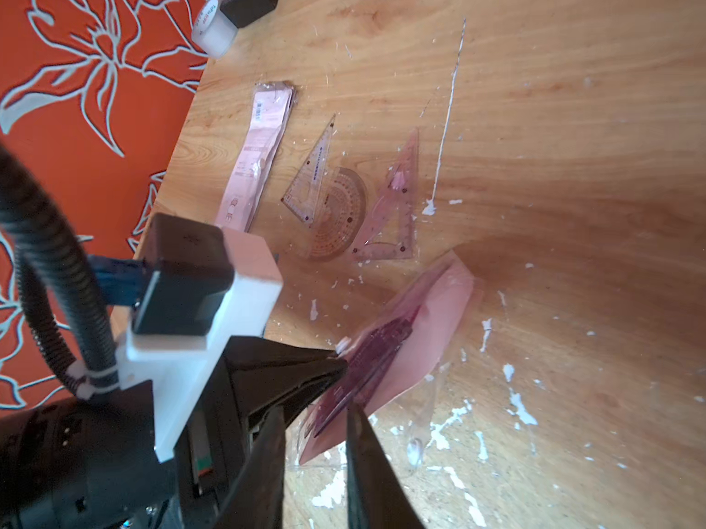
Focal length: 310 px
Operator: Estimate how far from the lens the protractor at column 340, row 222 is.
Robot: 0.316 meters
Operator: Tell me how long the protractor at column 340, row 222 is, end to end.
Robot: 0.090 meters
